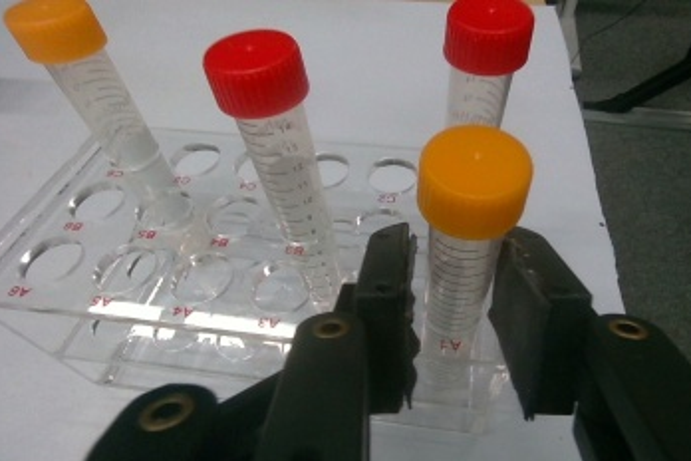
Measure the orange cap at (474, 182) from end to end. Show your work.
True size ≈ 1.8 cm
Edge pixels: (474, 126), (474, 239)
Size in pixels = 239 - 126 = 113 px
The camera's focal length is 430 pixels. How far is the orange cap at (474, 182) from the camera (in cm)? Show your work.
Distance = focal length · true size / size in pixels = 430 · 1.8 / 113 = 6.8 cm
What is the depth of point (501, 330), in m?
0.091
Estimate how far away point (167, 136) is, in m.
0.160
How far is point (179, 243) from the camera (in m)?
0.134
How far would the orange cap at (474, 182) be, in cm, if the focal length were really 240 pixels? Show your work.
Distance = focal length · true size / size in pixels = 240 · 1.8 / 113 = 3.8 cm
